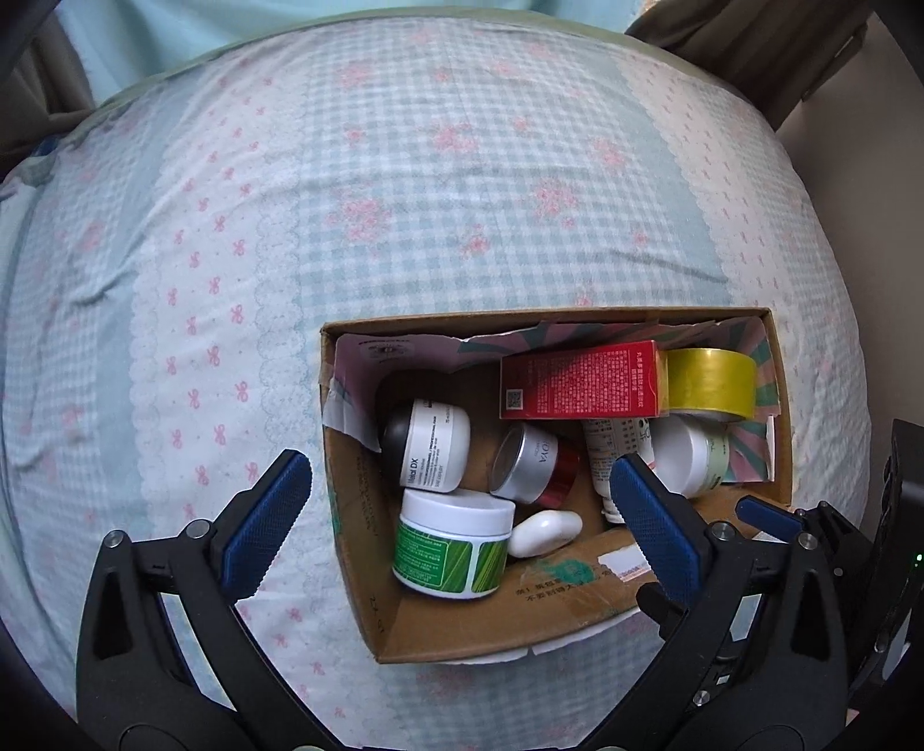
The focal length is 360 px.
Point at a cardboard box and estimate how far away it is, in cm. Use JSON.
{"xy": [547, 598], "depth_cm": 16.5}
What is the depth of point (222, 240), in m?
0.24
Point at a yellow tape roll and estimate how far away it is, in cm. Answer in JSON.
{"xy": [714, 384], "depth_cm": 18.8}
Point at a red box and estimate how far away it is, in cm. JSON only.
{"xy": [611, 379], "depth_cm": 18.0}
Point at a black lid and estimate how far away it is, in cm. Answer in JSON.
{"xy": [396, 431], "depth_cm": 18.8}
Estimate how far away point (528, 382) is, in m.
0.21
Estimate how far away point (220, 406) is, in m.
0.22
